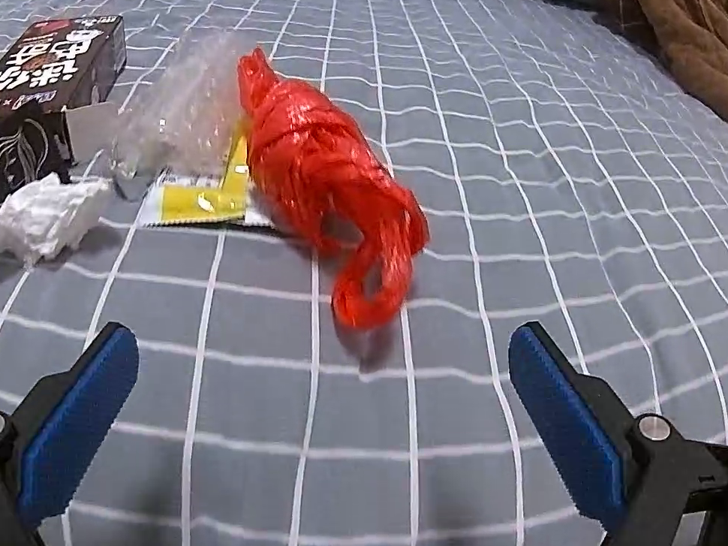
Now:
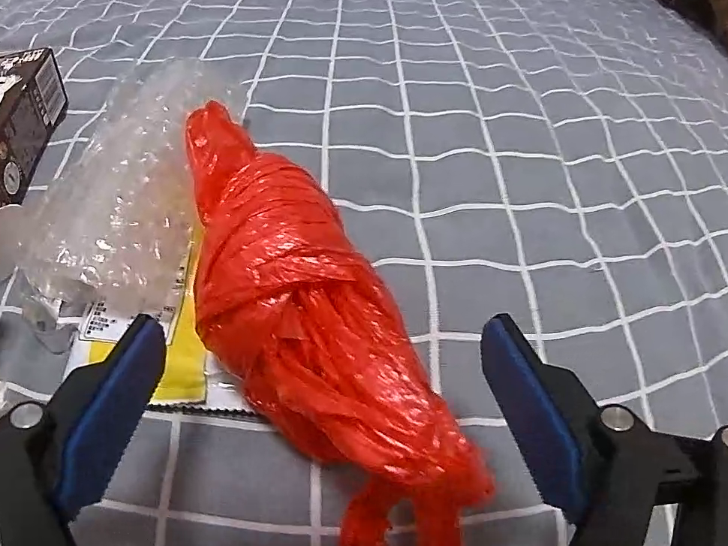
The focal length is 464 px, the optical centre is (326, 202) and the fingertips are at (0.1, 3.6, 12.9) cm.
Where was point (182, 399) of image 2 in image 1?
[228, 215]
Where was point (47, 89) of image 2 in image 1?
[117, 45]
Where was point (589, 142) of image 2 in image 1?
[517, 114]
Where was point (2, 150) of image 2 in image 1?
[93, 74]
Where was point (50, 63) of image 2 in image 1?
[121, 27]
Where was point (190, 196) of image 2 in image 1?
[238, 105]
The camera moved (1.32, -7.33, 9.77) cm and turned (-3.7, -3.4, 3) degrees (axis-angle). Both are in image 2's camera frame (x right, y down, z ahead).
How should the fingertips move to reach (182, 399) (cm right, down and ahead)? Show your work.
Same point in image 1: (228, 215)
Lens distortion: too large to triangulate
Estimated depth: about 14.3 cm
Right of the camera: about -5.0 cm
Down from the camera: about 6.7 cm
Offset = (right, down, depth) - fingertips = (-5.0, 6.7, 14.3) - (0.1, 3.6, 12.9) = (-5.1, 3.1, 1.4) cm
Between the fingers? no
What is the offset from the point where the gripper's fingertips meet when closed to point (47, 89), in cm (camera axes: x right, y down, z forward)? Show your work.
Same point in image 1: (117, 45)
Lens distortion: too large to triangulate
Estimated depth: about 24.2 cm
Right of the camera: about -17.2 cm
Down from the camera: about -6.9 cm
Offset = (right, down, depth) - fingertips = (-17.2, -6.9, 24.2) - (0.1, 3.6, 12.9) = (-17.3, -10.5, 11.3) cm
Between the fingers? no
